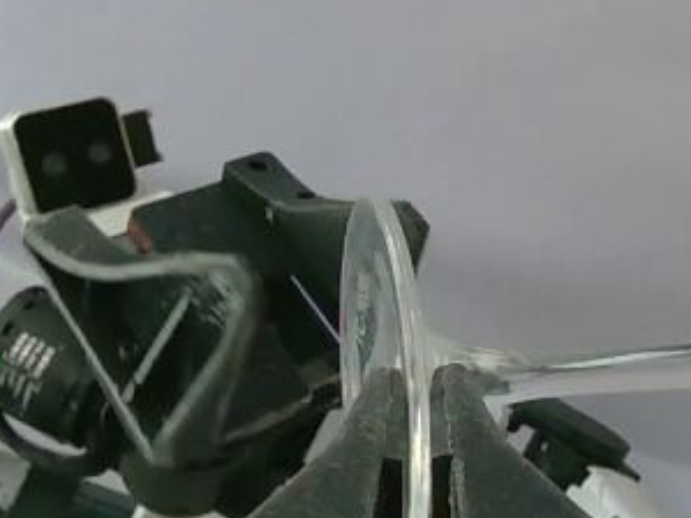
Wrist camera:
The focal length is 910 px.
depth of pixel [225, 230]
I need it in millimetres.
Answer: 347 mm
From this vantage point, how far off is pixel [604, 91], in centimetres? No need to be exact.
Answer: 57 cm
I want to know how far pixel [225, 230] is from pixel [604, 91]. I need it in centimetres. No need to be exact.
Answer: 32 cm
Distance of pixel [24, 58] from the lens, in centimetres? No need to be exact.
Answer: 64 cm
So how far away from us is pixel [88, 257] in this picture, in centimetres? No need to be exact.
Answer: 30 cm
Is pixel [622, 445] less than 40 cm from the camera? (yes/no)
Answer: no
